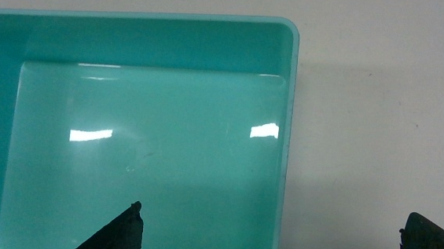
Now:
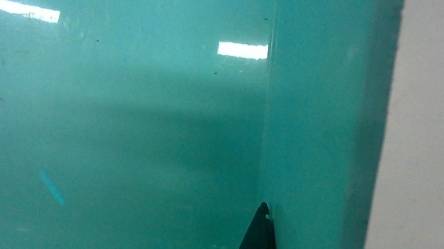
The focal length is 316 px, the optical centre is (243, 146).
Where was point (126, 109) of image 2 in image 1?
[188, 246]
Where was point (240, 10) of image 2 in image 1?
[231, 194]
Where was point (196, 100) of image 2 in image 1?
[218, 238]
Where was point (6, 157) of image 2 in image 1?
out of view
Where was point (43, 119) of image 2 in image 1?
out of view
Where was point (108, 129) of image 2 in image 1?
out of view
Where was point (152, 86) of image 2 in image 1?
[198, 234]
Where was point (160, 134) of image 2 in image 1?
out of view
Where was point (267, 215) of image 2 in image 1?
on the gripper
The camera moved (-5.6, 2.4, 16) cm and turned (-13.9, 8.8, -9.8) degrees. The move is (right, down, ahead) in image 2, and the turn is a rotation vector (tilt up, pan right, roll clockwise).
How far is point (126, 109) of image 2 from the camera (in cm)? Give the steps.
In image 1: (188, 246)
Lens distortion: small
With the camera's turn undone = (188, 246) rotated by (13.9, -8.8, 9.8) degrees = (130, 154)
Shift in y = 154 - 109 = 45 px
Pixels from centre = 154 - 146 = 8 px
Depth = (focal length * move down - pixels from centre * move ahead) / shift = (316 * 2.4 - 8 * 16) / 45 = (758.4 - 128) / 45 = 630.4 / 45 = 14.0 cm
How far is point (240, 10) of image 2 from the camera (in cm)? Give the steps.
In image 1: (231, 194)
Lens distortion: small
With the camera's turn undone = (231, 194) rotated by (13.9, -8.8, 9.8) degrees = (180, 110)
Shift in y = 110 - 10 = 100 px
Pixels from centre = 110 - 146 = -36 px
Depth = (focal length * move down - pixels from centre * move ahead) / shift = (316 * 2.4 - (-36) * 16) / 100 = (758.4 - (-576)) / 100 = 1334.4 / 100 = 13.3 cm
